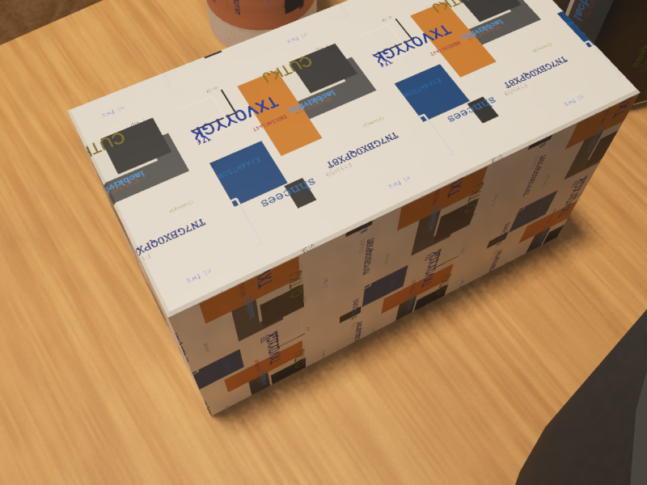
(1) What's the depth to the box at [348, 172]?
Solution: Somewhere near 187 millimetres.
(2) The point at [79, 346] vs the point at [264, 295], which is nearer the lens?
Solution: I'd say the point at [264, 295].
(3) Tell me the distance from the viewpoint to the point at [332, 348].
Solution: The depth is 244 millimetres.
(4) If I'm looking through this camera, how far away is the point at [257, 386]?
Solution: 237 millimetres from the camera.
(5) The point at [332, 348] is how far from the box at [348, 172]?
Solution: It's about 77 millimetres.
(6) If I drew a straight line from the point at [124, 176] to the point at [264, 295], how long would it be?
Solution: Somewhere around 45 millimetres.
